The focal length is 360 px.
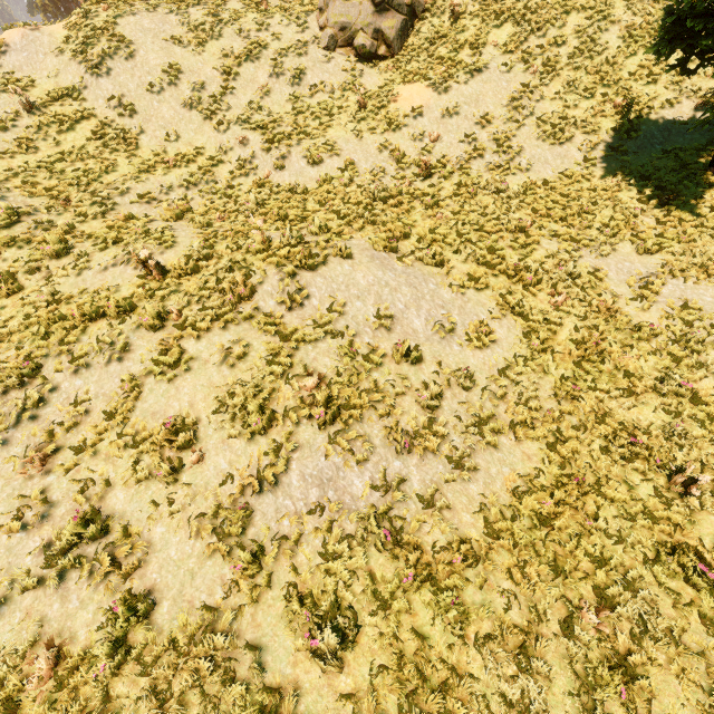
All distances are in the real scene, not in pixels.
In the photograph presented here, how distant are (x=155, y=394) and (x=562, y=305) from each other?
9.89 m

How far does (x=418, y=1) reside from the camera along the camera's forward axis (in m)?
15.3

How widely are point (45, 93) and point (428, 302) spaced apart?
1673 cm

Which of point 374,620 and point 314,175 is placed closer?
point 374,620

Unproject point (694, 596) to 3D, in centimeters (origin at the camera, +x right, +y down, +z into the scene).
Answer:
(530, 376, 561)

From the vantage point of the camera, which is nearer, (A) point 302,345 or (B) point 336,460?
(B) point 336,460

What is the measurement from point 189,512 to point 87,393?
3.37 m

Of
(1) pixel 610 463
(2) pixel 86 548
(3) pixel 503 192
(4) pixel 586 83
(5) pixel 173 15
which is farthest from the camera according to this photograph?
(5) pixel 173 15

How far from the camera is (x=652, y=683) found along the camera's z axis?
477cm

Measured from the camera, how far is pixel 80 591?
513cm

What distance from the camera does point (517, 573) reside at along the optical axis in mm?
5691

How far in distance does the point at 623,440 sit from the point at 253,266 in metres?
8.89

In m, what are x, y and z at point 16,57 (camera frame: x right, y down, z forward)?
(-13.22, -11.62, 13.85)

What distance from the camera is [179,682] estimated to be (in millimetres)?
4418

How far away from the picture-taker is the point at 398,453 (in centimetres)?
657

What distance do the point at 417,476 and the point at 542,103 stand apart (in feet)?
50.2

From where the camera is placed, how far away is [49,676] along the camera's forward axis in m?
4.48

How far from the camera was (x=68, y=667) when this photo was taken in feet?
15.0

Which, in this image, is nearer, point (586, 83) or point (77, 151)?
point (77, 151)

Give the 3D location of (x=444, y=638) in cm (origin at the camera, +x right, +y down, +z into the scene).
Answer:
(121, 390, 495)

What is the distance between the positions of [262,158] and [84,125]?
670cm

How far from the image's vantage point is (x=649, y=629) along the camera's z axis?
5.29 m

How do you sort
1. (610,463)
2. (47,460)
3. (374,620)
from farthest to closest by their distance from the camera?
(610,463) > (47,460) > (374,620)
